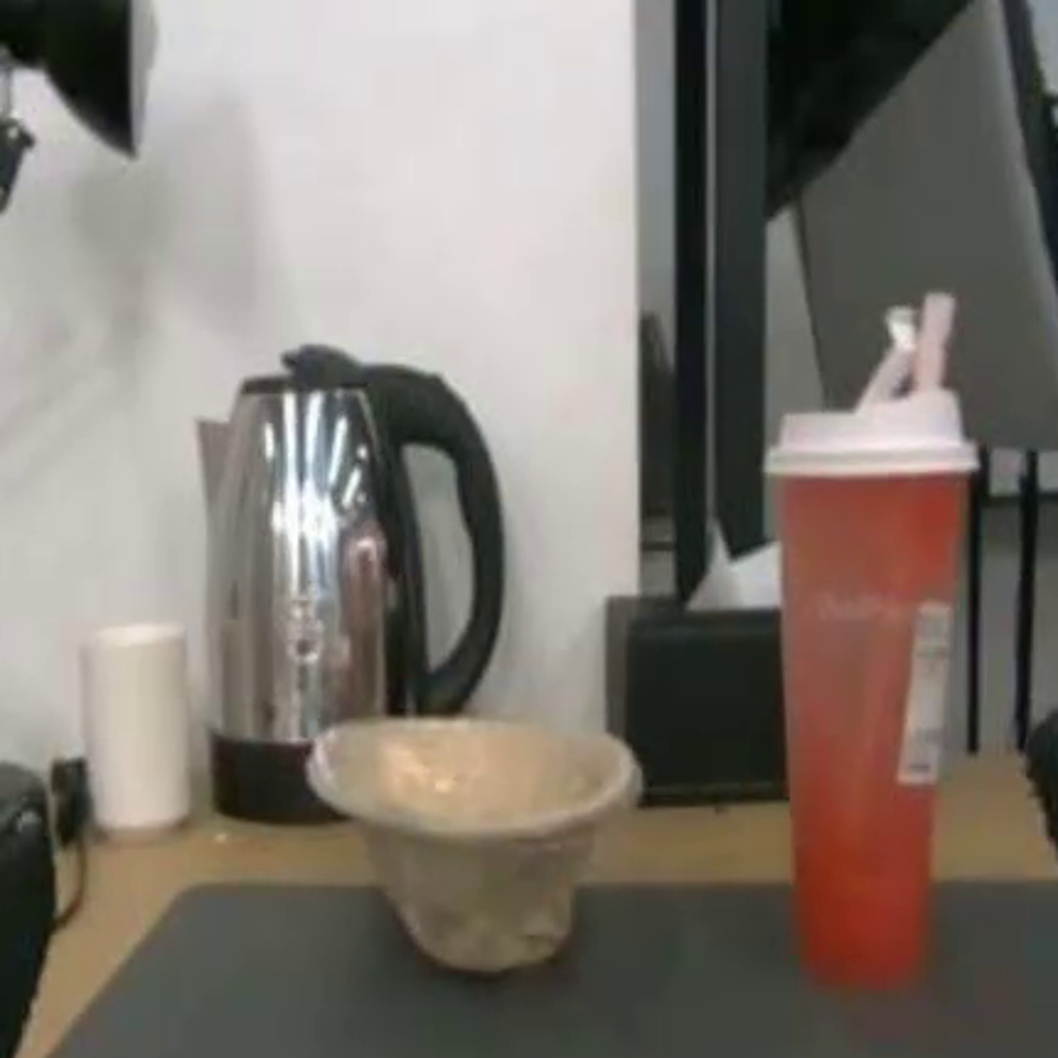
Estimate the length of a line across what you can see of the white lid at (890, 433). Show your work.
True size ≈ 7.2 cm
Opposite edges: (782, 438), (964, 430)
Size in pixels = √((964 - 782)² + (438 - 430)²) = 182 px
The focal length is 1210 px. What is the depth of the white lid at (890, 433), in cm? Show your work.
Distance = focal length · true size / size in pixels = 1210 · 7.2 / 182 = 47.9 cm
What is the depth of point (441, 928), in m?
0.540
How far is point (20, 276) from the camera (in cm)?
92.6
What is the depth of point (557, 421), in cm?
89.4
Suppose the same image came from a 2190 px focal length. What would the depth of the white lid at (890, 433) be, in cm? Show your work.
Distance = focal length · true size / size in pixels = 2190 · 7.2 / 182 = 86.6 cm
